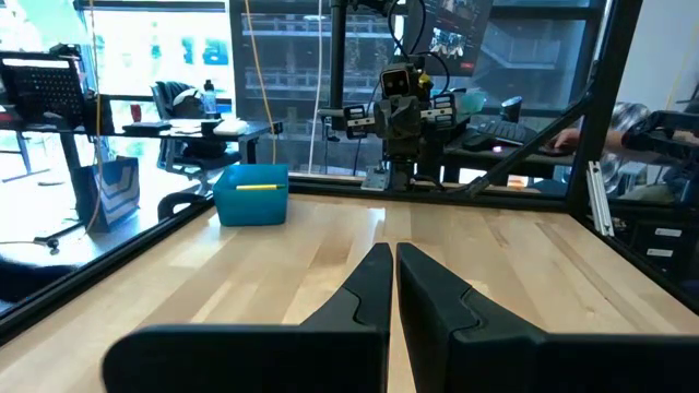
(1) How far off is the spot at (463, 39) from the spot at (258, 57) (centimetres)?
Solution: 259 centimetres
(2) How much farther into the scene does the spot at (258, 57) lie than the spot at (463, 39) (centimetres)?
Solution: 209 centimetres
(3) How far into the scene is the spot at (38, 55), counting from the camera (centimetres)?
Solution: 194 centimetres
(4) what's the real distance the spot at (203, 33) to the spot at (638, 43)
Answer in centimetres.
Solution: 376 centimetres
(5) How far does the camera sit from the spot at (472, 92) (centimetres)?
Solution: 120 centimetres
